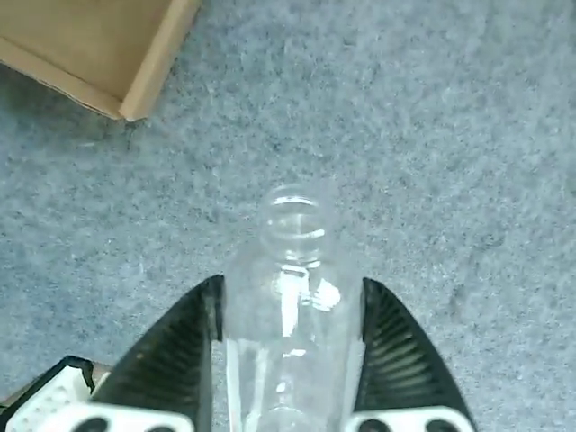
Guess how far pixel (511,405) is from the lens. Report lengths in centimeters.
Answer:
30.0
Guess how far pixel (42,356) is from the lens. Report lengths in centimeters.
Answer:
25.2
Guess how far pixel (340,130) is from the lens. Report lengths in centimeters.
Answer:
23.7
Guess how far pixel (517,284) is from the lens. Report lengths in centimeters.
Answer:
27.6
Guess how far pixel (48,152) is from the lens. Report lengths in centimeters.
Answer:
22.3
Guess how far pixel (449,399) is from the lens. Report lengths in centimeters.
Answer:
8.0
